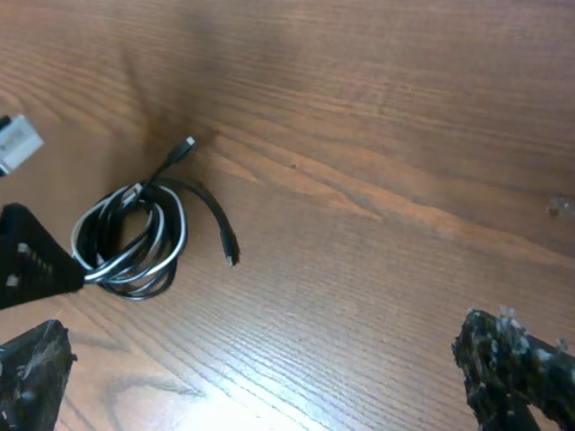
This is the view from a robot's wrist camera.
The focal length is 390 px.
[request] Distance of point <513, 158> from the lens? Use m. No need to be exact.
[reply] About 0.28 m
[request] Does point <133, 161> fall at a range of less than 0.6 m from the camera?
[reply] Yep
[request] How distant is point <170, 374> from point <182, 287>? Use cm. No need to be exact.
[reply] About 7 cm
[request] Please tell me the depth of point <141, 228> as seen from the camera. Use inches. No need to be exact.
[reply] About 14 in
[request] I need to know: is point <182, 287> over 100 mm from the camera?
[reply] Yep
